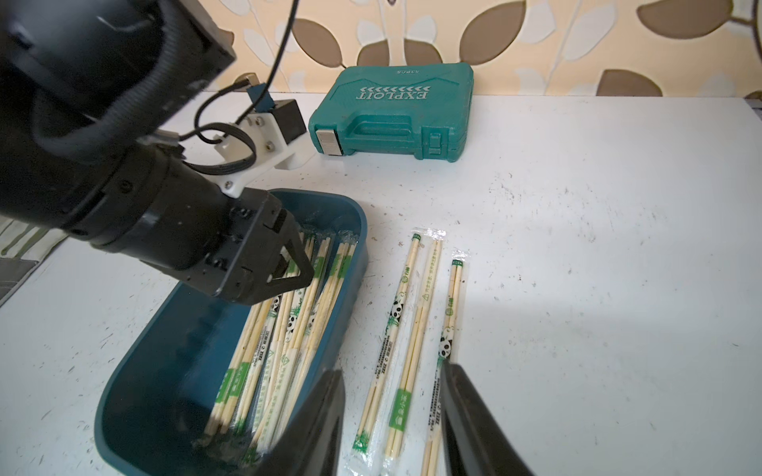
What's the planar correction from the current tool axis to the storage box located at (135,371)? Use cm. The in-plane displacement from the gripper axis to the storage box located at (135,371) amounts to 21.5 cm to the left and 11.1 cm down.
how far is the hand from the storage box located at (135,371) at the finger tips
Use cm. Something like 25.9 cm.
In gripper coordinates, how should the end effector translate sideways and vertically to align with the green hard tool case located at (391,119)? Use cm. Go 0.4 cm to the right and 5.2 cm up.
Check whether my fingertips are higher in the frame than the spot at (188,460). Yes.
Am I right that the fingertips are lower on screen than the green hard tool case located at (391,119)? Yes.
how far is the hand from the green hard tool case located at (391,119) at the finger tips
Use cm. Something like 38.1 cm.
